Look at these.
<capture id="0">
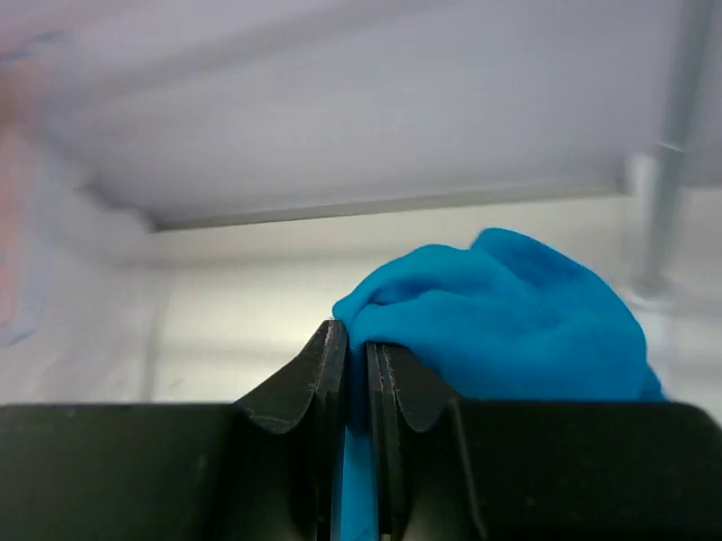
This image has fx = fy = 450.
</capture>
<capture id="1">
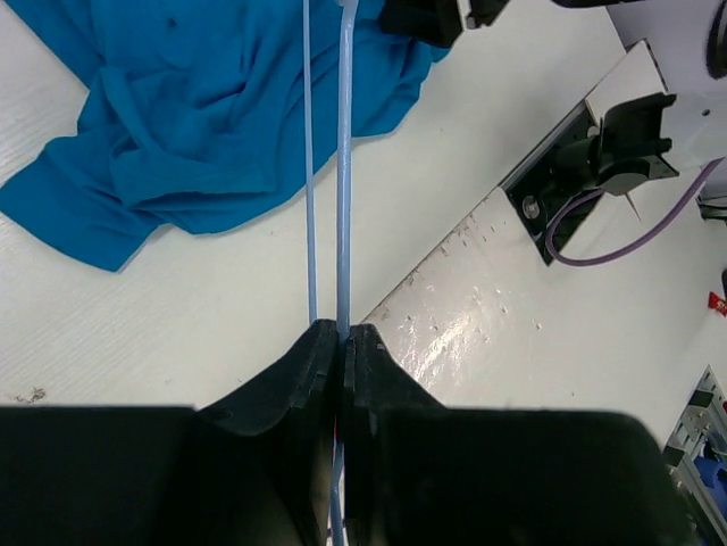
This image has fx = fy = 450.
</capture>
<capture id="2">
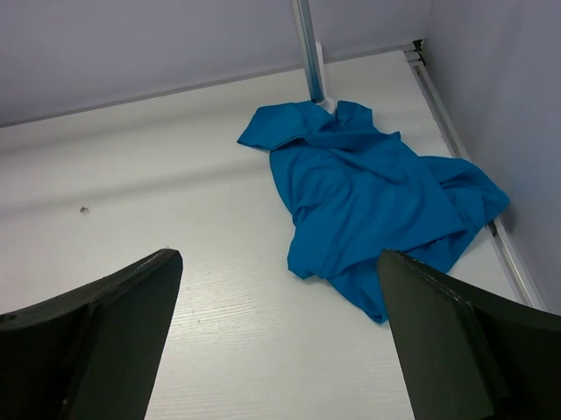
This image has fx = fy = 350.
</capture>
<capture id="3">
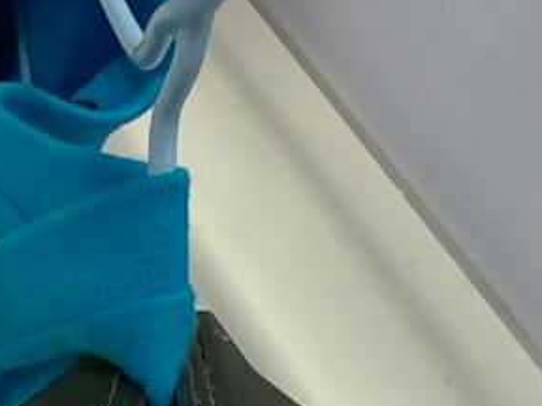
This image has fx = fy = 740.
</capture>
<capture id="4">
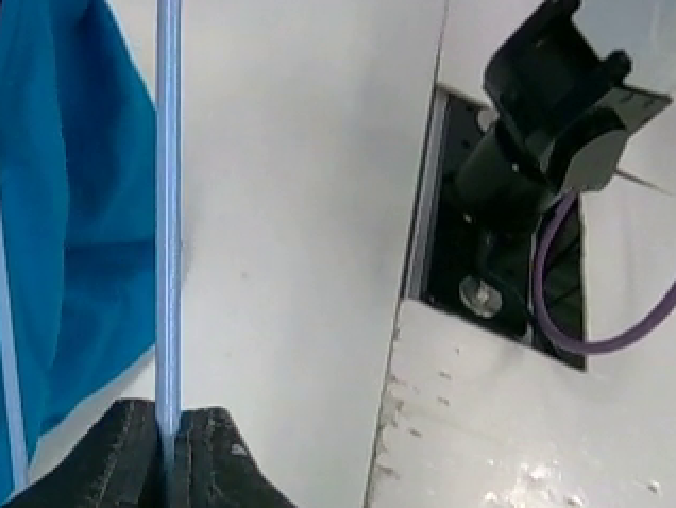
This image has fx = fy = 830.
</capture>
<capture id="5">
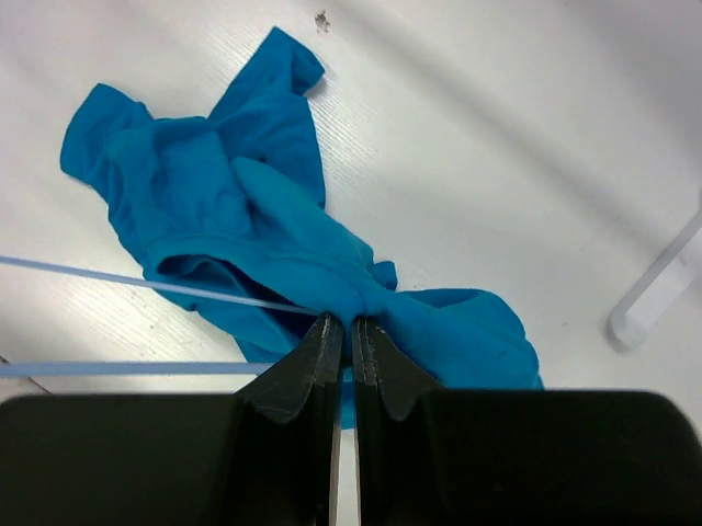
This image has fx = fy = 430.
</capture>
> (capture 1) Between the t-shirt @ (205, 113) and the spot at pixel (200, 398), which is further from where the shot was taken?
spot at pixel (200, 398)
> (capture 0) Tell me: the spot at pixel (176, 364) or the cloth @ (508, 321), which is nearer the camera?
cloth @ (508, 321)
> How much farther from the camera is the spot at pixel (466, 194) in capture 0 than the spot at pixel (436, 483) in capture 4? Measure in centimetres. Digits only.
21.8
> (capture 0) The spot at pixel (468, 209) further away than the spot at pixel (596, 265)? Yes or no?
Yes
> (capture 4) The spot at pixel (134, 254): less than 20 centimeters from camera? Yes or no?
No
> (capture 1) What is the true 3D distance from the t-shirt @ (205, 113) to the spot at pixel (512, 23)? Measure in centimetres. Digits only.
42.8
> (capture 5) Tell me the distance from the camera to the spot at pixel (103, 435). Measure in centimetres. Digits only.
3.1
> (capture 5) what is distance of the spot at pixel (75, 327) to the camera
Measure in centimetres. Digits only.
40.4
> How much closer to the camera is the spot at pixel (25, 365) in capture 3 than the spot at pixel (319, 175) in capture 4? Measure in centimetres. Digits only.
42.4
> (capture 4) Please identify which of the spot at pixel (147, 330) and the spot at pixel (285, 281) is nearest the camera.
spot at pixel (147, 330)
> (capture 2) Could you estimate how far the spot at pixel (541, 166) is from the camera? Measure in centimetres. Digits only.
41.9
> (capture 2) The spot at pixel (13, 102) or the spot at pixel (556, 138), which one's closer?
spot at pixel (556, 138)
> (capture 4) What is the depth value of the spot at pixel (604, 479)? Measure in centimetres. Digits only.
49.4
